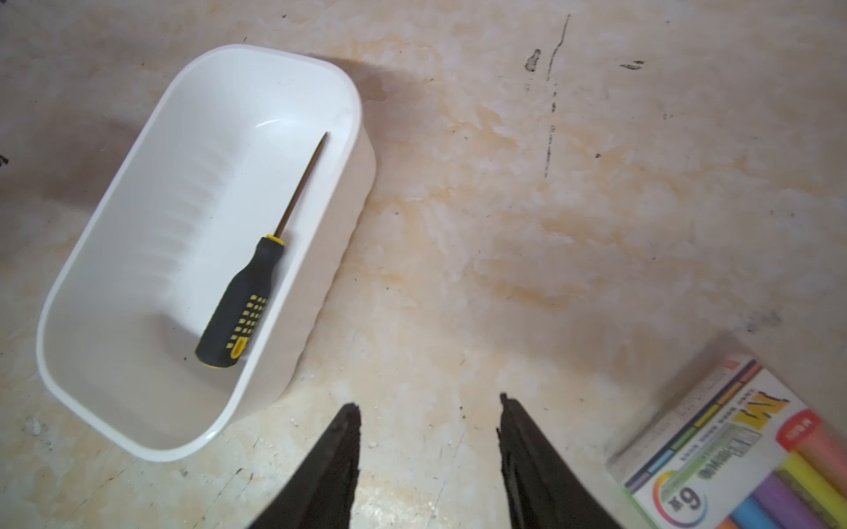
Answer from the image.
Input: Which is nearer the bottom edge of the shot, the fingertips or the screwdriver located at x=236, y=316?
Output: the fingertips
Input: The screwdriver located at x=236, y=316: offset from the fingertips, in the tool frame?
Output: left: 13.2 cm; down: 4.1 cm; forward: 10.9 cm
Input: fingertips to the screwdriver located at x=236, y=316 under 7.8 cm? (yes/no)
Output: no
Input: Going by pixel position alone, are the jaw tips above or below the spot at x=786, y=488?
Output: above
